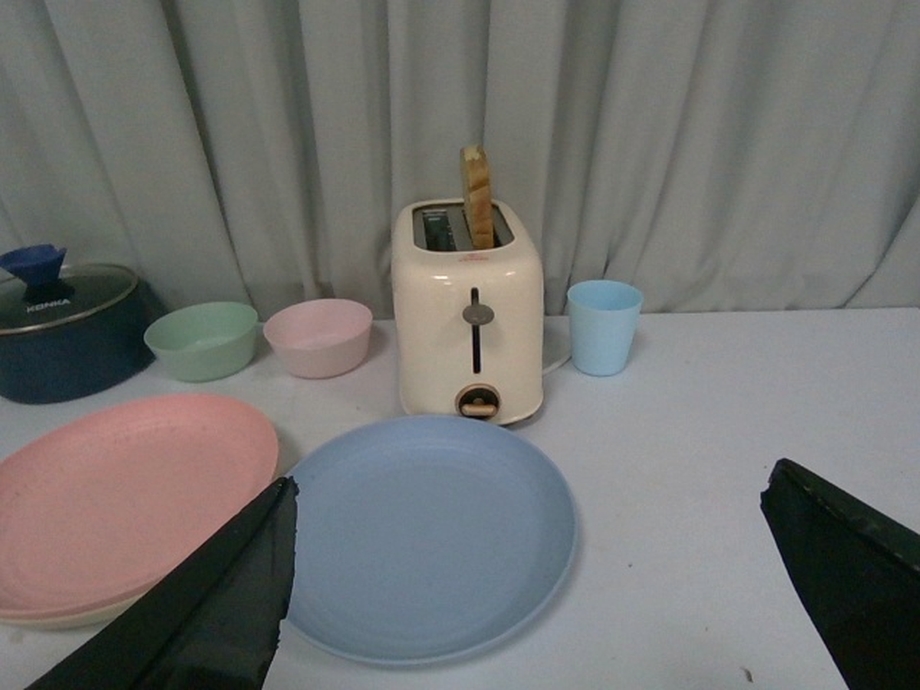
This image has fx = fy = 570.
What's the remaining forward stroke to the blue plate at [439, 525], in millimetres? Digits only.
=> 231
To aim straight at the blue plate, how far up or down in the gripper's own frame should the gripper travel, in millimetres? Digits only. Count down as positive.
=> 258
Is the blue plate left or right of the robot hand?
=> left
